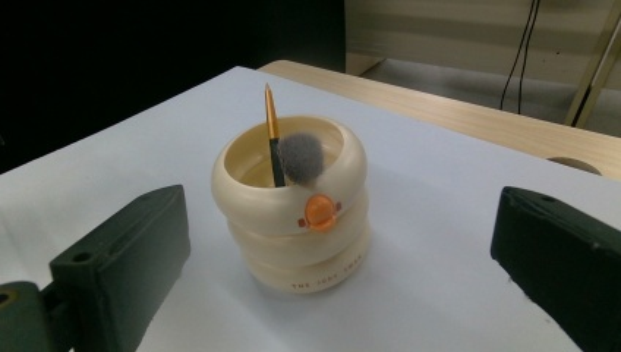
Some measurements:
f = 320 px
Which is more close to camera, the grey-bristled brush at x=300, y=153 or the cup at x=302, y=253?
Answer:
the grey-bristled brush
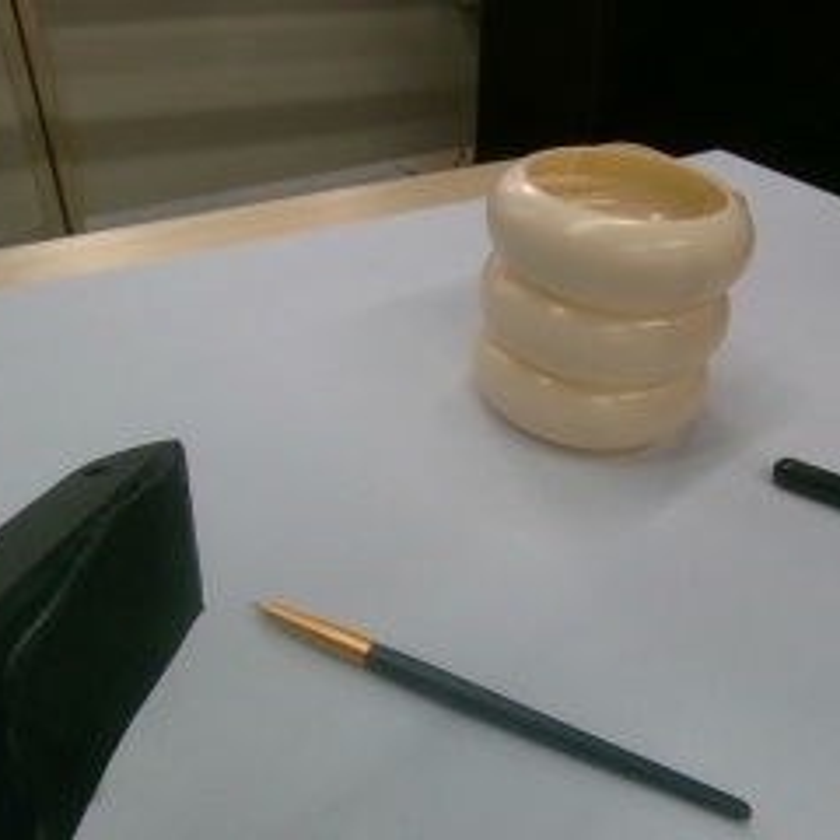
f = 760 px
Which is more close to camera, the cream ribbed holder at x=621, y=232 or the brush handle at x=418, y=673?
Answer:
the brush handle
